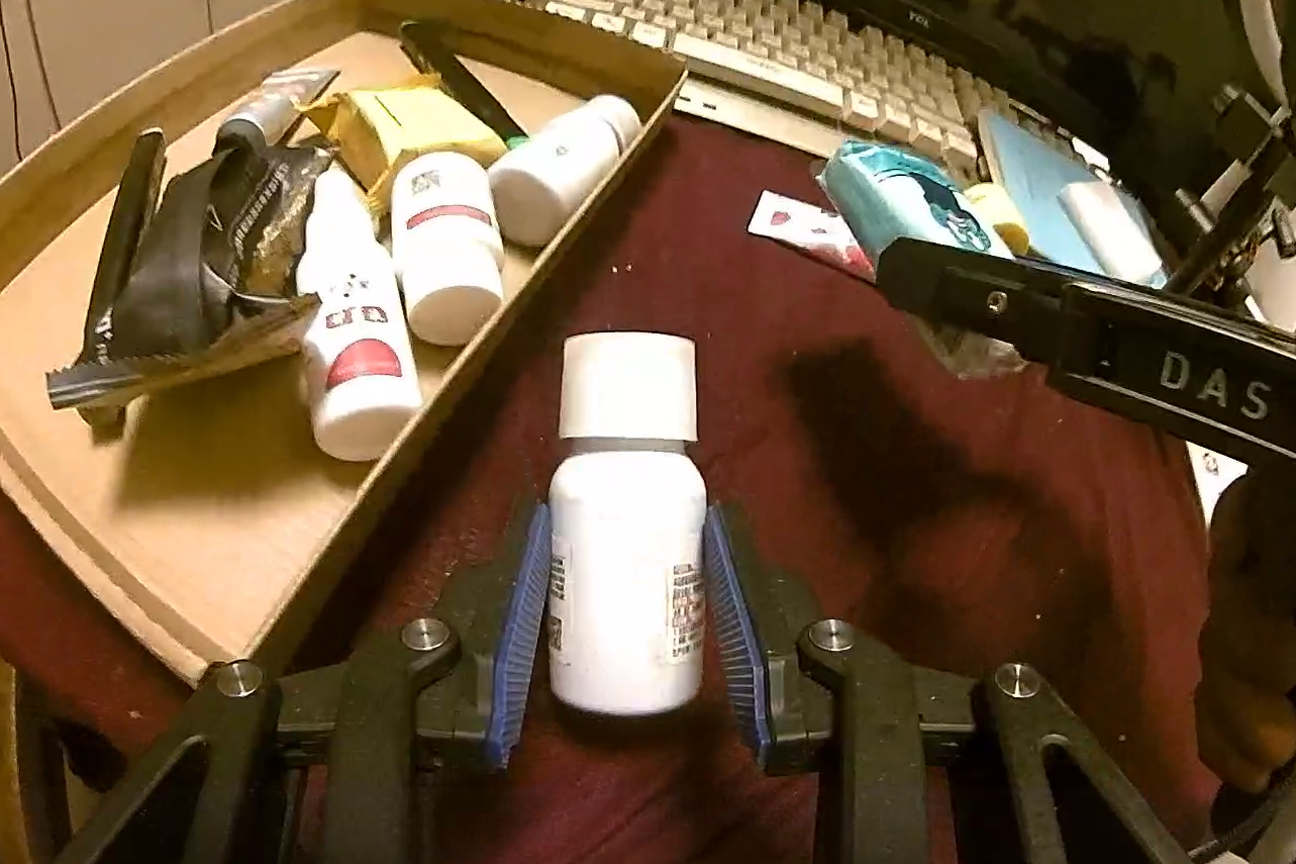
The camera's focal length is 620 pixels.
Scanning upward from the bottom edge of the image, which of the white pill bottle near (x=628, y=489) or the yellow packet near (x=376, y=129) do you hit first? the white pill bottle
If you reflected this image in a mirror held along its bottom edge, would the reflection show the white pill bottle near (x=628, y=489) to the right or left of the yellow packet near (x=376, y=129)? right
If the white pill bottle near (x=628, y=489) and the yellow packet near (x=376, y=129) were packed in a box in reverse order from how the photo shows them, which side would the yellow packet near (x=376, y=129) be on, right or left? right
If a depth cutoff kept only the closer of the yellow packet near (x=376, y=129) and the white pill bottle near (x=628, y=489), would the yellow packet near (x=376, y=129) be kept? no
Suppose someone stood far beyond both objects, looking straight back toward the camera. Which would be farther from them, the yellow packet near (x=376, y=129) or the white pill bottle near (x=628, y=489)? the white pill bottle
Sliding a ruler held flat across the picture from its bottom edge upward, which of the white pill bottle near (x=628, y=489) or the yellow packet near (x=376, y=129) does the ruler reach first? the white pill bottle
